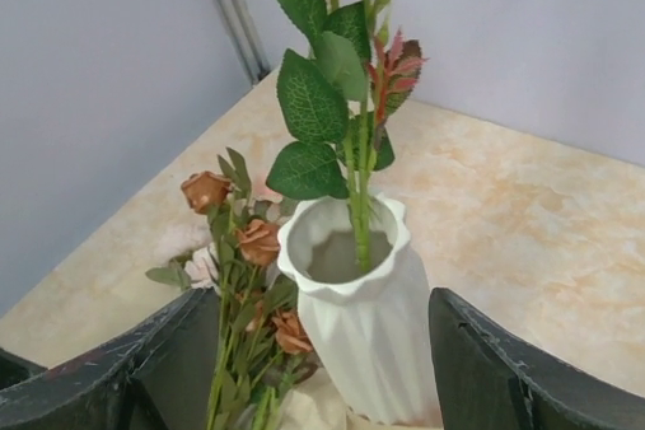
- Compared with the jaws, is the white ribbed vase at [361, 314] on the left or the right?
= right
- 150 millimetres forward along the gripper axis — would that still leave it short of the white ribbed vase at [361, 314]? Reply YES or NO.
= NO.
